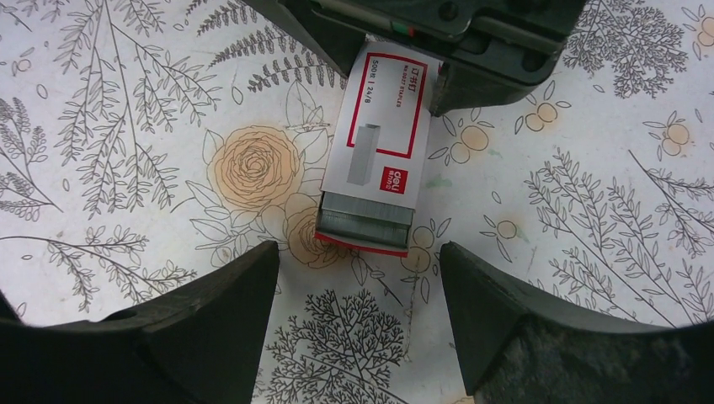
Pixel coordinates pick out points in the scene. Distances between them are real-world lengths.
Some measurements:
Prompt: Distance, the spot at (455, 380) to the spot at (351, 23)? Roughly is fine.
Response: A straight line from the spot at (455, 380) to the spot at (351, 23) would be 13cm long.

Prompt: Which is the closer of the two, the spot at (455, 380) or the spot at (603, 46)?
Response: For the spot at (455, 380) versus the spot at (603, 46), closer to the camera is the spot at (455, 380).

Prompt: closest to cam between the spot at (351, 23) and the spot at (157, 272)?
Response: Comparing the spot at (351, 23) with the spot at (157, 272), the nearer to the camera is the spot at (351, 23).

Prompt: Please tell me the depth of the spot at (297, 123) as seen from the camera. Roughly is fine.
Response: The spot at (297, 123) sits 16cm from the camera.

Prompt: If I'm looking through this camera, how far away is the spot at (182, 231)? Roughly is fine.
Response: The photo places the spot at (182, 231) at a depth of 16cm.

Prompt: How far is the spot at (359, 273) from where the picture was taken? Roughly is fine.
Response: The estimated depth of the spot at (359, 273) from the camera is 15cm.

